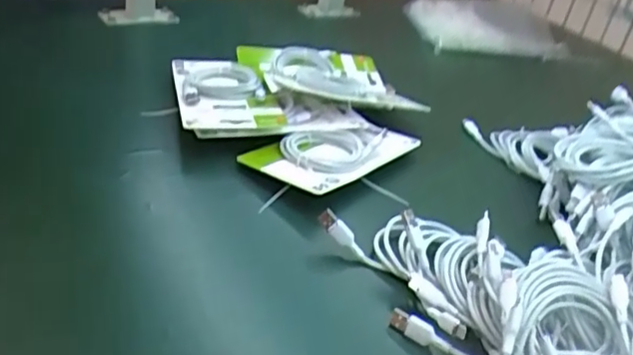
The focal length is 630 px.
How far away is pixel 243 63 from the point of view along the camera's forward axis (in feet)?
2.196

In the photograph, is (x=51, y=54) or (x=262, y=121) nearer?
(x=262, y=121)

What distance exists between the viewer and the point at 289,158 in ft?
1.831

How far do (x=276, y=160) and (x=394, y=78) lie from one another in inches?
9.64

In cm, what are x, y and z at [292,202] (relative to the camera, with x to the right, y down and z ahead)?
(-2.1, 2.2, 53.5)

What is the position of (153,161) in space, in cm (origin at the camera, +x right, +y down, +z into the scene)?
(-14.3, -1.4, 55.5)

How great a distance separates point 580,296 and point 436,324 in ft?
0.307

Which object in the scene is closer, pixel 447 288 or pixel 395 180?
pixel 447 288

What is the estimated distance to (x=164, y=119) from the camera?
1.986 ft

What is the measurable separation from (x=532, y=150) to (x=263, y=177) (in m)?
0.274

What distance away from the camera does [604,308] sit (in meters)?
0.400

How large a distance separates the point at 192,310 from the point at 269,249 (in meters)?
0.114

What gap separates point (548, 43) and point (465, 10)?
0.118 meters

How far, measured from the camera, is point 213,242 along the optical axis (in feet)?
1.858

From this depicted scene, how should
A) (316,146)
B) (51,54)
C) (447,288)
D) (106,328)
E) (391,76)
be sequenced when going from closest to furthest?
(447,288), (316,146), (106,328), (391,76), (51,54)

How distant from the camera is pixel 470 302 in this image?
437 mm

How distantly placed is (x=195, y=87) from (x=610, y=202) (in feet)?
1.229

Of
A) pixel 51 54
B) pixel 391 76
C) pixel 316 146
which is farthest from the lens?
pixel 51 54

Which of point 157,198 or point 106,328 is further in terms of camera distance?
point 106,328

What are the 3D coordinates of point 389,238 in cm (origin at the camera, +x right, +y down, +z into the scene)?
(5.9, 5.0, 51.1)

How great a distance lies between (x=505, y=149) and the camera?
642 millimetres

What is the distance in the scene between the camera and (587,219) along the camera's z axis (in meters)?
0.494

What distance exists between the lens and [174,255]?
577 millimetres
